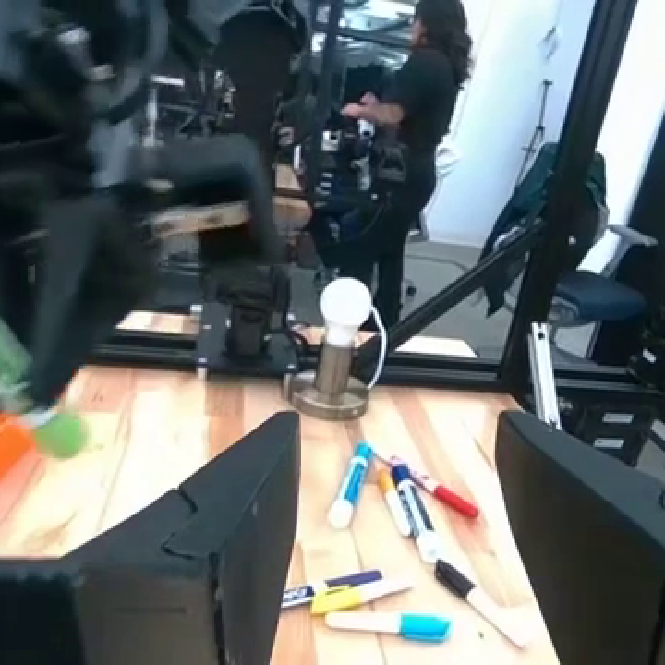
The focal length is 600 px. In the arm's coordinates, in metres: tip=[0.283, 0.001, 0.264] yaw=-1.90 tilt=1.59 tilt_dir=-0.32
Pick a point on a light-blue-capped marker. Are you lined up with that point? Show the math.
Light-blue-capped marker: at (416, 627)
Spot straight below the gripper: below the image
Gap right in the image ≈ 0.060 m
Gap up in the image ≈ 0.229 m
Image right, in the arm's axes = (cos(yaw), sin(yaw)) = (cos(-1.90), sin(-1.90)) = (-0.323, -0.946)
Image up, in the arm's axes = (-sin(yaw), cos(yaw)) = (0.946, -0.323)
Move = gap right * image right + gap up * image up = 0.060 * (-0.323, -0.946) + 0.229 * (0.946, -0.323) = (0.197, -0.131) m
Goal = tip + move = (0.283, 0.001) + (0.197, -0.131) = (0.480, -0.130) m
Distance to move = sqrt(0.197^2 + (-0.131)^2) = 0.237 m
Lined up (within 0.02 m)? 0.237 >= 0.02, so no
